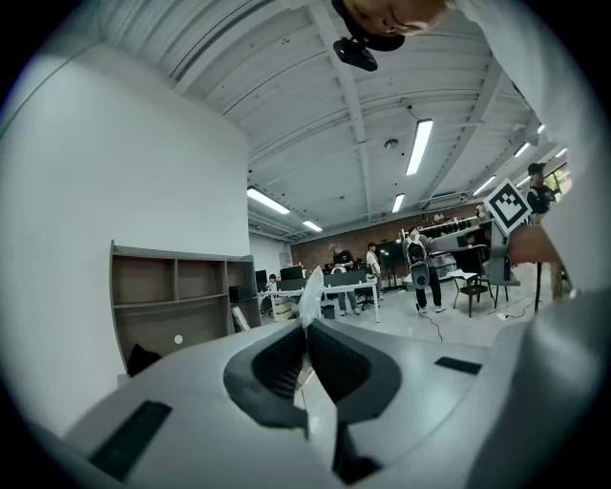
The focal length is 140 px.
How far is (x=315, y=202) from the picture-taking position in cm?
375.0

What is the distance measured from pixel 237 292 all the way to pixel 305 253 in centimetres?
480.4

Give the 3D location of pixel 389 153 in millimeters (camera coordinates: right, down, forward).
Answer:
(1561, -1678, 2079)

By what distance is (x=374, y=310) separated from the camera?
295.4cm

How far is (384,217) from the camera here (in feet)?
15.73

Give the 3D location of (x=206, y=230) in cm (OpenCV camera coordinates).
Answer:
(-67.1, -10.7, 87.7)

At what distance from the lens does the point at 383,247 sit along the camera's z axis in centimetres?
470.3

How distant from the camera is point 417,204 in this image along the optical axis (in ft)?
13.57

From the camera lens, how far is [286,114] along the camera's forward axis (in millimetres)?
1328

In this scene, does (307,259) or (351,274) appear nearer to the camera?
(351,274)

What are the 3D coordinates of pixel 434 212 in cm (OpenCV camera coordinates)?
(472.7, -120.9, 399.7)

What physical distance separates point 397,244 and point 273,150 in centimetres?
477.6

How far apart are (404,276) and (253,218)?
17.524 ft

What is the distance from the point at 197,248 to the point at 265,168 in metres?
1.95

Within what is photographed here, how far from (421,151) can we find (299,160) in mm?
1885

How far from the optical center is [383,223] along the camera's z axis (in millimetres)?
4802

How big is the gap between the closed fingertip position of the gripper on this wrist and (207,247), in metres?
1.00

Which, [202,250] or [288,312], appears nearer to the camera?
[202,250]

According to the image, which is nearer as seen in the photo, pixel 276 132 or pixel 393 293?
pixel 276 132

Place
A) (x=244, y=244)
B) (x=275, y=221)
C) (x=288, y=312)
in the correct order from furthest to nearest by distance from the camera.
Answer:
(x=275, y=221)
(x=288, y=312)
(x=244, y=244)

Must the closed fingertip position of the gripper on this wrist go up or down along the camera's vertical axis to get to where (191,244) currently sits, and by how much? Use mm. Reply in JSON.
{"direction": "up", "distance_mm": 66}

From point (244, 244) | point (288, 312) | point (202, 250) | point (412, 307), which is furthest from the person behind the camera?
point (288, 312)

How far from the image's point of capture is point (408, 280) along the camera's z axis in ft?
12.60

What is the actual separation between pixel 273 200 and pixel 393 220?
4.42 metres

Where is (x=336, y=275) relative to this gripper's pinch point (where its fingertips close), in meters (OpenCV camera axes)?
(0.640, 0.528, 2.620)

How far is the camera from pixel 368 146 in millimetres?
1956

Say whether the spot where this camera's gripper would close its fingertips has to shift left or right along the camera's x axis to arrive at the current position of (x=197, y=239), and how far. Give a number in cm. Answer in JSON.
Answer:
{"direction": "left", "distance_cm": 69.7}
